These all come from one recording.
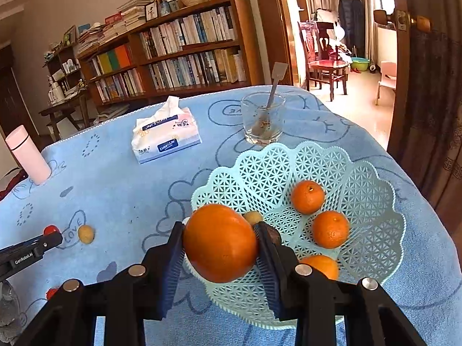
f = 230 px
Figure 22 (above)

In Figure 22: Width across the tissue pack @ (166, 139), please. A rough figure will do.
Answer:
12 cm
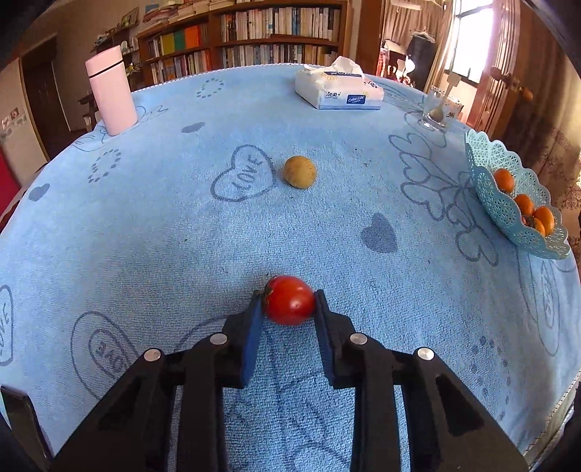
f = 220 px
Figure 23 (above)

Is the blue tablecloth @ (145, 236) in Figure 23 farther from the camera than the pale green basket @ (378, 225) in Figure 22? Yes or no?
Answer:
No
